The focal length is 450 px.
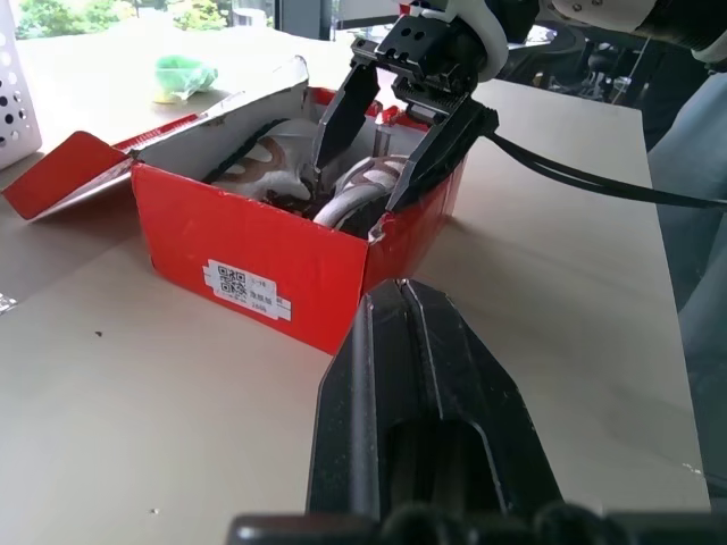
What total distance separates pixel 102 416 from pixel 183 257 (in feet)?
0.309

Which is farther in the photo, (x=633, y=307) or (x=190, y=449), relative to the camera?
(x=633, y=307)

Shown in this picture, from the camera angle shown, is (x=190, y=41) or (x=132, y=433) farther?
(x=190, y=41)

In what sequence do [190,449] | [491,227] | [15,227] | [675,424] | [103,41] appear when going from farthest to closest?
[103,41] > [491,227] > [15,227] > [675,424] > [190,449]

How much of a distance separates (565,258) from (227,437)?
28.4 centimetres

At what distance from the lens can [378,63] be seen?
0.266m

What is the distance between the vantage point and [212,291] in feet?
0.871

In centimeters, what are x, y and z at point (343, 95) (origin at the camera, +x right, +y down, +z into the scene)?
(-1.3, -10.9, 27.3)

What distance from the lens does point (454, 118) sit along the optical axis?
0.237 meters

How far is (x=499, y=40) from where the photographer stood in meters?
0.245

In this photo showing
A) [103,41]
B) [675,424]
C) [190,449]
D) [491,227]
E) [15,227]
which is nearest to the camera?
[190,449]

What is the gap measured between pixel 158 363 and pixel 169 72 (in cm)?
39.6

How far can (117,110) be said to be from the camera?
0.473 m

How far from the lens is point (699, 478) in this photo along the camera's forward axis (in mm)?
215

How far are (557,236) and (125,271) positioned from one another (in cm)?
33.2

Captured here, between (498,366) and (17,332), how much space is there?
10.58 inches

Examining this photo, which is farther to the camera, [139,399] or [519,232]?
[519,232]

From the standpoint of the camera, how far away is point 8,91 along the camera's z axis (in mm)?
352

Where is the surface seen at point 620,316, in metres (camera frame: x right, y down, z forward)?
(0.177, 0.030, 0.308)

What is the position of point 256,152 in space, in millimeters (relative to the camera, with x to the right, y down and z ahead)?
(-74, -82, 305)

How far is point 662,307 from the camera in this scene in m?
0.321

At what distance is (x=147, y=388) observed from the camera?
22.0 centimetres

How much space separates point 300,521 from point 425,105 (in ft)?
0.848
